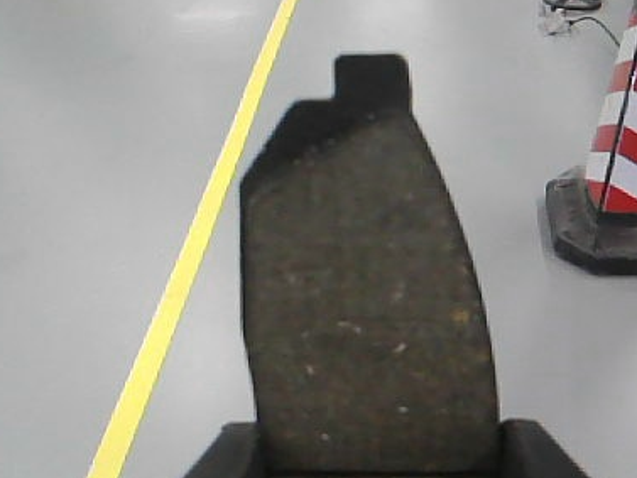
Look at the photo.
### I'm wondering how far point (x=521, y=397) is from point (x=108, y=217). Measure in m. Number only.
1.11

### Depth estimate for point (x=108, y=217), please. Measure in m. Number only.
2.07

### is point (x=93, y=387) further away than 2.5 m from cam
Reply YES or NO.
NO.

### i need the depth for point (x=139, y=445)
Measure in m. Number only.
1.46

### Tell me the distance from the camera to point (x=430, y=169). Measure in m. Number only.
0.13

